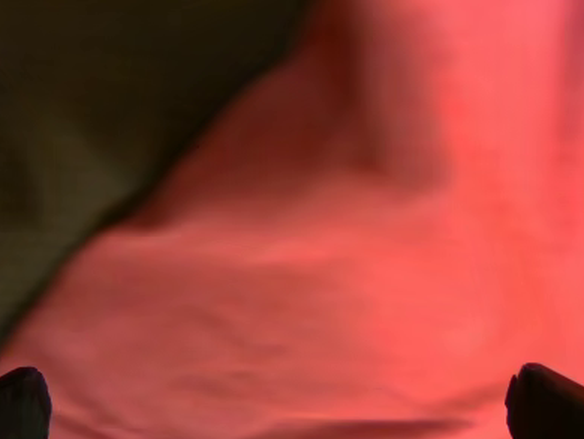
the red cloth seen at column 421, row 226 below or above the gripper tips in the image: above
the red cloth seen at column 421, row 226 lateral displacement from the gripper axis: right by 5 cm
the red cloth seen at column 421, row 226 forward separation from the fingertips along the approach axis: 8 cm
